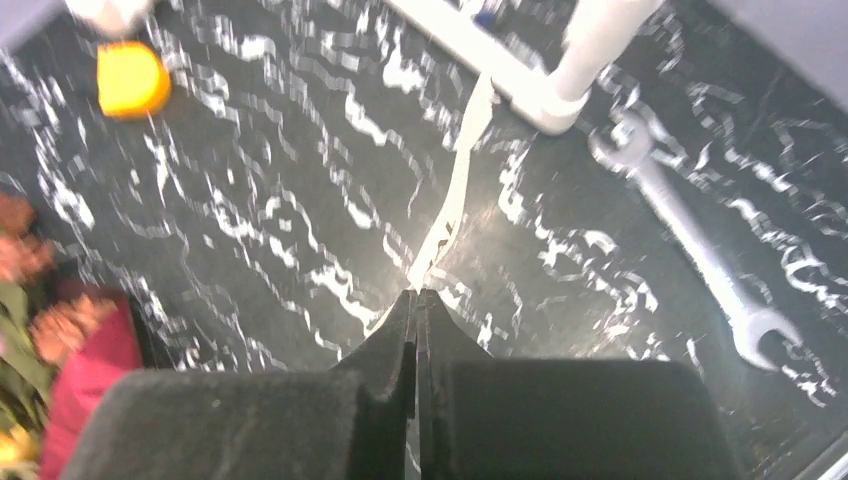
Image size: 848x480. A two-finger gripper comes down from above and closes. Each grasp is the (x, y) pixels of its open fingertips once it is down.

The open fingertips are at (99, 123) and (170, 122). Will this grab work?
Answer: No

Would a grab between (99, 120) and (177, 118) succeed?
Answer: No

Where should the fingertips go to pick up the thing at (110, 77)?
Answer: [[127, 130], [155, 46]]

